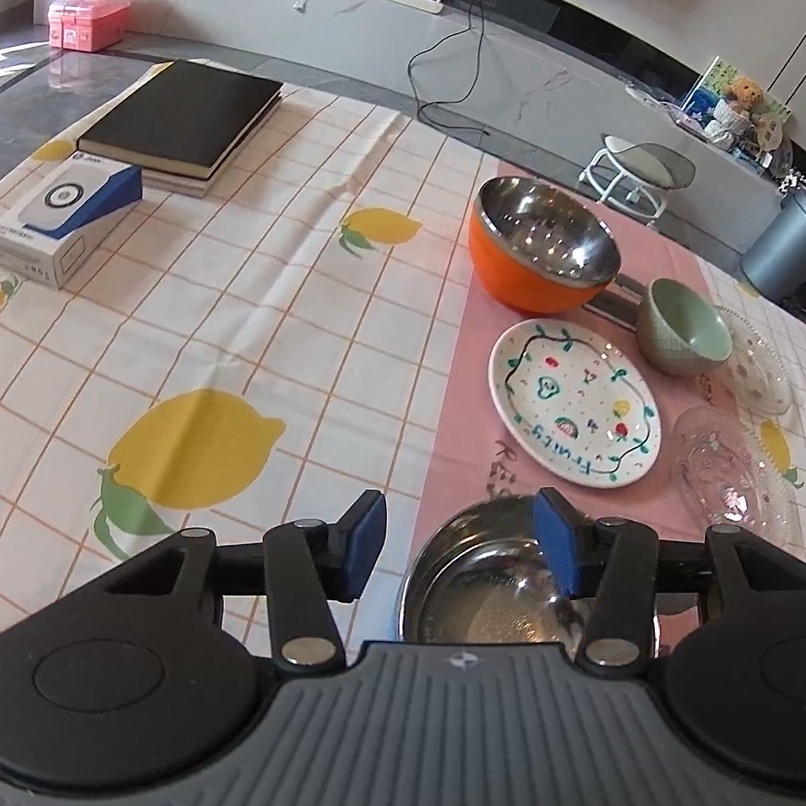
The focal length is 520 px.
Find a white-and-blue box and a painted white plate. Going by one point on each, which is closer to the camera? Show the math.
White-and-blue box: at (64, 223), depth ≈ 26.3 cm
Painted white plate: at (574, 403), depth ≈ 36.9 cm
Depths: 26.3 < 36.9
Answer: white-and-blue box
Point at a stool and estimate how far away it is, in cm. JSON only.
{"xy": [637, 174], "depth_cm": 134.5}
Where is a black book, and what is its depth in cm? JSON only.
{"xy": [182, 118], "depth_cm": 38.0}
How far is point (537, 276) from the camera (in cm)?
35.2
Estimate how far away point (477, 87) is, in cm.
146.6
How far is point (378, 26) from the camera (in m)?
1.330
